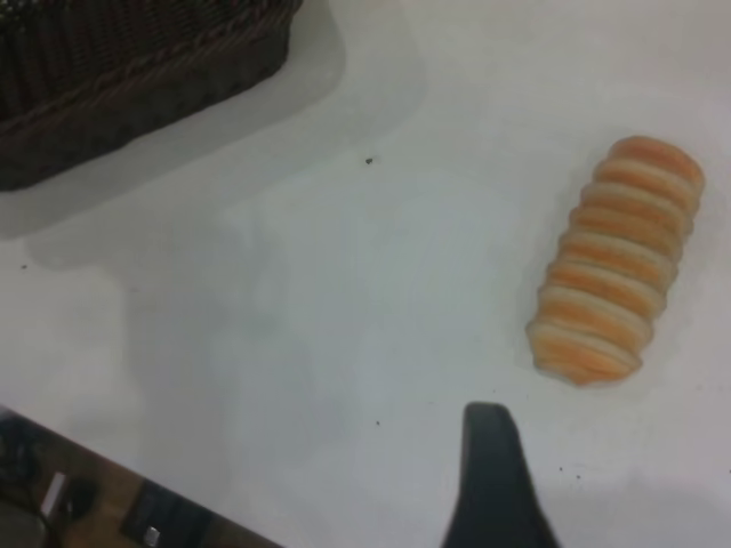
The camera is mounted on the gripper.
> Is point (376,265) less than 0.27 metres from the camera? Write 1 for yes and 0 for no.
0
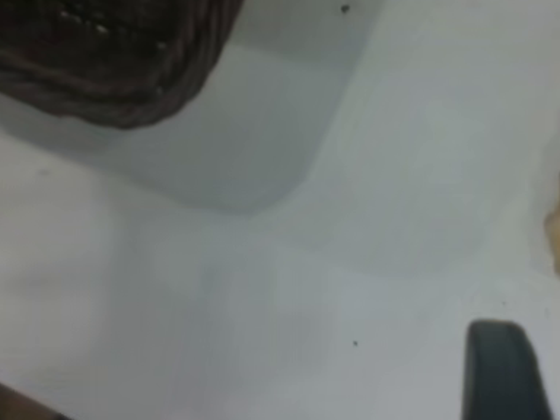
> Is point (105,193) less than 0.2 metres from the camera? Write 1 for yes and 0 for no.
0
